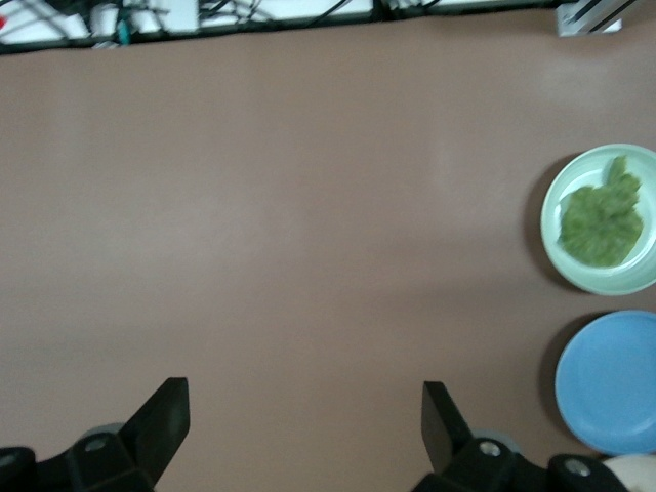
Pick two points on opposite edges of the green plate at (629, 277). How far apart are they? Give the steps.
Actual size ≈ 19.4 cm
Edge pixels: (598, 147), (598, 293)
Size in the image = 293 − 147 = 146 px
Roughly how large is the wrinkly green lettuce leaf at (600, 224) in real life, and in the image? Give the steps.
Actual size ≈ 11.9 cm
Edge pixels: (566, 252), (637, 194)
Size in the image = √((637 − 566)² + (252 − 194)²) = 92 px
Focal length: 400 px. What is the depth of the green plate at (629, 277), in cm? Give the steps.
Distance from the camera = focal length × actual size / size in the image = 400 × 19.4 / 146 = 53.2 cm
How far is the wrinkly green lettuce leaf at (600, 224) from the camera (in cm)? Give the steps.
Distance from the camera = focal length × actual size / size in the image = 400 × 11.9 / 92 = 51.7 cm
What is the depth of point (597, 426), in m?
0.55
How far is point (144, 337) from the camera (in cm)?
55.5
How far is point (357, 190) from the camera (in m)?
0.55
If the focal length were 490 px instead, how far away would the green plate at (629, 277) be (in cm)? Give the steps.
Distance from the camera = focal length × actual size / size in the image = 490 × 19.4 / 146 = 65.1 cm
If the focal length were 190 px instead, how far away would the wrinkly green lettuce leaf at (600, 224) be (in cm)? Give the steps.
Distance from the camera = focal length × actual size / size in the image = 190 × 11.9 / 92 = 24.6 cm
